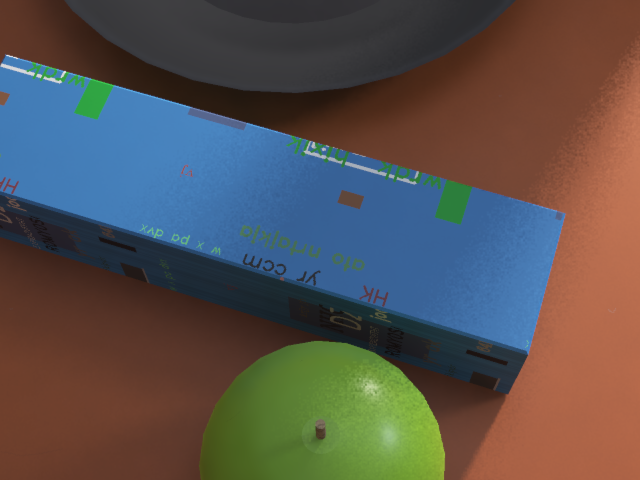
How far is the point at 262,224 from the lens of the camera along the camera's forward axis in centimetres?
32.1

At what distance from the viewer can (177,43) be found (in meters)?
0.376

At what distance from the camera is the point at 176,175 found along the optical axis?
328mm

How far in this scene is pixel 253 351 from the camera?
347 mm

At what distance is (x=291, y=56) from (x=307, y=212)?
79 millimetres

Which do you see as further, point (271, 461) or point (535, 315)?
point (535, 315)

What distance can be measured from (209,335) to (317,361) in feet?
0.238

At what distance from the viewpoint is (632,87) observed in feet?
1.268

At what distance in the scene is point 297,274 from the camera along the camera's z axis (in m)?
0.314

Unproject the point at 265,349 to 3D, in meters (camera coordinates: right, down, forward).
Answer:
(-0.018, 0.035, 0.347)

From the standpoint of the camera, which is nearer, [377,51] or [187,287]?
[187,287]

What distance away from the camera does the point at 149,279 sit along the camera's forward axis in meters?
0.353

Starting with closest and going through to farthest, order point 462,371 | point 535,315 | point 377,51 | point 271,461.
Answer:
point 271,461 → point 535,315 → point 462,371 → point 377,51

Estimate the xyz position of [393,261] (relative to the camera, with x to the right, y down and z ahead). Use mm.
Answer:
(21, 6, 316)

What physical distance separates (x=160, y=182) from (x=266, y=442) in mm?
94

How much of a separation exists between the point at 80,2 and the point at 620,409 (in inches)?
8.90

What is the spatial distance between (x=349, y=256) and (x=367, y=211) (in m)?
0.016

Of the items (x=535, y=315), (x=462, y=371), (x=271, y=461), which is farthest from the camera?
(x=462, y=371)

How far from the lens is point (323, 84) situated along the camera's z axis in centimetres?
35.9

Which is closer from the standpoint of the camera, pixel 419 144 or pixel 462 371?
pixel 462 371

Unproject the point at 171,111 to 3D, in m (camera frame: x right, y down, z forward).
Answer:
(-0.046, -0.040, 0.338)

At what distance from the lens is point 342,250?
0.317 meters

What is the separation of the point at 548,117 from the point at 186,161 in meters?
0.133
